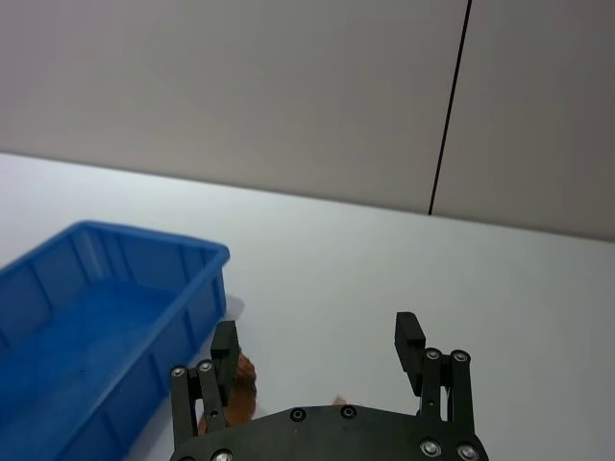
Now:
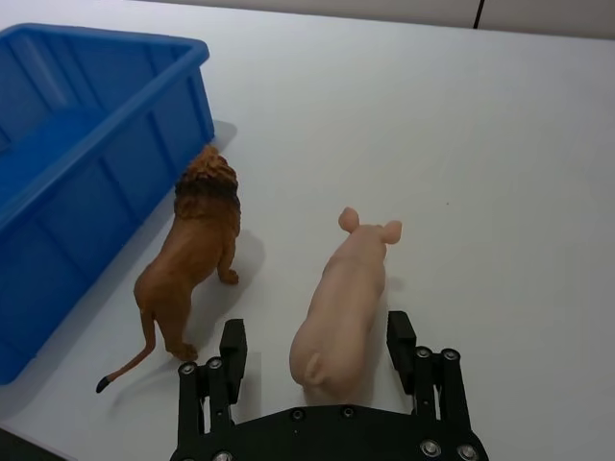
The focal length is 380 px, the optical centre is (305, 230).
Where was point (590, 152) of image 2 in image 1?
[519, 332]
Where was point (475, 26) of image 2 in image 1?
[429, 212]
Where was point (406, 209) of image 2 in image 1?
[380, 384]
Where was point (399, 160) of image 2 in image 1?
[373, 338]
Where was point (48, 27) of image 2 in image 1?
[104, 225]
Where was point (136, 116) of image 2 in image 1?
[177, 315]
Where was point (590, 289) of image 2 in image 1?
out of view
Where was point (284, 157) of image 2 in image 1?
[283, 332]
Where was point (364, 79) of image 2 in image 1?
[345, 259]
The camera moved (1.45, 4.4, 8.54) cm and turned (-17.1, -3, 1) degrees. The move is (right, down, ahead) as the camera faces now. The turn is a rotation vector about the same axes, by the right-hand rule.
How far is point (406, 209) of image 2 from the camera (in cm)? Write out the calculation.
Same point in image 1: (380, 384)
Lens distortion: small
With the camera's turn undone = (380, 384) rotated by (17.1, 3, -1) degrees = (397, 263)
Parallax in y = 263 - 209 = 54 px
Pixels from centre = 263 - 230 = 33 px
Depth = (focal length * move down - pixels from centre * move ahead) / parallax = (380 * 4.4 - 33 * 8.54) / 54 = (1672 - 281.82) / 54 = 1390.18 / 54 = 25.7 cm
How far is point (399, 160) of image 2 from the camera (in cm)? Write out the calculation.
Same point in image 1: (373, 338)
Lens distortion: small
With the camera's turn undone = (373, 338) rotated by (17.1, 3, -1) degrees = (392, 221)
Parallax in y = 221 - 160 = 61 px
Pixels from centre = 221 - 230 = -9 px
Depth = (focal length * move down - pixels from centre * move ahead) / parallax = (380 * 4.4 - (-9) * 8.54) / 61 = (1672 - (-76.86)) / 61 = 1748.86 / 61 = 28.7 cm
